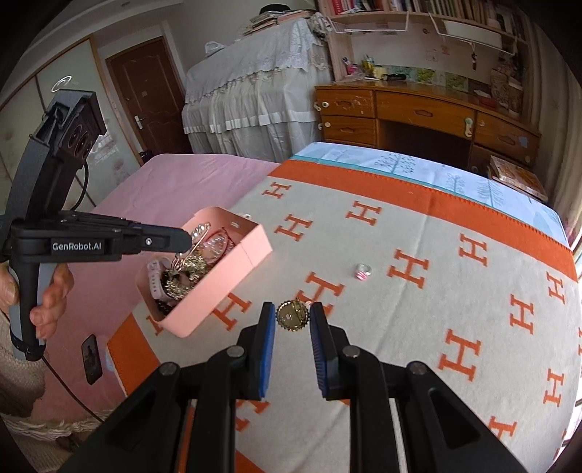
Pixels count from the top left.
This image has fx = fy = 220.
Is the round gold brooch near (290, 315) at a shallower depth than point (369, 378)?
No
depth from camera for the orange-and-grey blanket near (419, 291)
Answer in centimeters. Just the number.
21.5
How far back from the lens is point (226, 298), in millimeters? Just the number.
269
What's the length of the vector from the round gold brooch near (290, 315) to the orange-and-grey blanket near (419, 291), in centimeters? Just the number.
16.8
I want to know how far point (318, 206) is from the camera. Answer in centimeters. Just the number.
34.9
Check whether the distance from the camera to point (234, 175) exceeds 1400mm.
No
